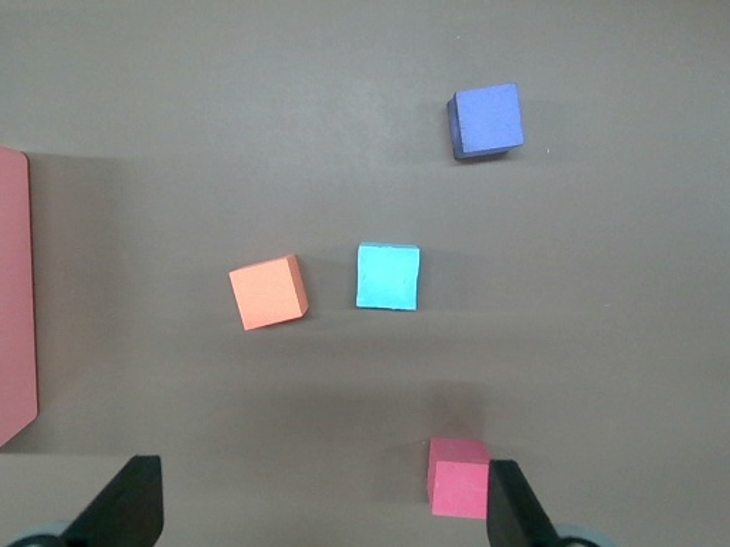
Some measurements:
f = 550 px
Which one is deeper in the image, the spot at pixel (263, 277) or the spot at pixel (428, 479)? spot at pixel (428, 479)
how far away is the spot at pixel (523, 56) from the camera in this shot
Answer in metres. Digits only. 0.571
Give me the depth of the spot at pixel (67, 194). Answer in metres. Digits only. 0.596
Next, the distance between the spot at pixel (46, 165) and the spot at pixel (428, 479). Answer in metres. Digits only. 0.544
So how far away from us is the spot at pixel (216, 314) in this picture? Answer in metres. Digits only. 0.609
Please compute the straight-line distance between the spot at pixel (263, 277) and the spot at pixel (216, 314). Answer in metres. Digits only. 0.103
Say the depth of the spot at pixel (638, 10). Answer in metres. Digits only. 0.563
